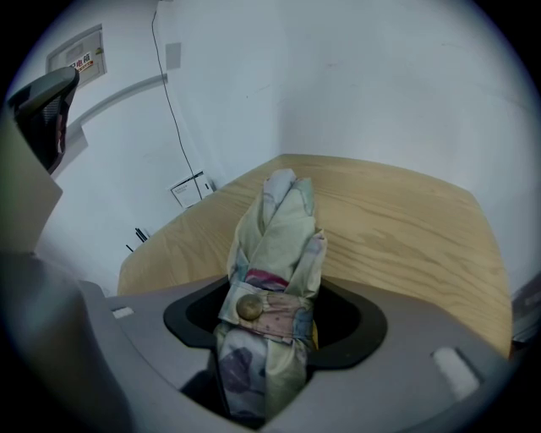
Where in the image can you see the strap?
(264, 315)

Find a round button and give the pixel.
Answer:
(248,305)

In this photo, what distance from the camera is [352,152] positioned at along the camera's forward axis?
0.936 ft

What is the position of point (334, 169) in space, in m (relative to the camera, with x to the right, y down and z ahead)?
(0.147, -0.103, 0.267)

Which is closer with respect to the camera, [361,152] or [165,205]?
[361,152]

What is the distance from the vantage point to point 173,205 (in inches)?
35.81

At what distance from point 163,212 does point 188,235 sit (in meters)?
0.98

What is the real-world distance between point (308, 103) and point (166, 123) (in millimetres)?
990

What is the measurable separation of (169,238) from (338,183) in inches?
13.94

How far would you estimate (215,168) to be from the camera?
37.16 inches

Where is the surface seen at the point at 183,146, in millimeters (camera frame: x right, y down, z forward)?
(-669, -515, 788)

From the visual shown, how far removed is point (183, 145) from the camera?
78.7 cm

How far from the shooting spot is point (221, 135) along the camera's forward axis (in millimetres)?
652

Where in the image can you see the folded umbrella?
(283,223)

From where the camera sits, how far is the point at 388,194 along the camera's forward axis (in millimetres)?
167

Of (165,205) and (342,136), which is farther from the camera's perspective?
(165,205)

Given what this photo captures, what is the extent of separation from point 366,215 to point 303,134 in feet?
1.05

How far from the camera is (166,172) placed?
781 millimetres

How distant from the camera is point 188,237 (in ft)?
0.68

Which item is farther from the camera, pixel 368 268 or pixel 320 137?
pixel 320 137
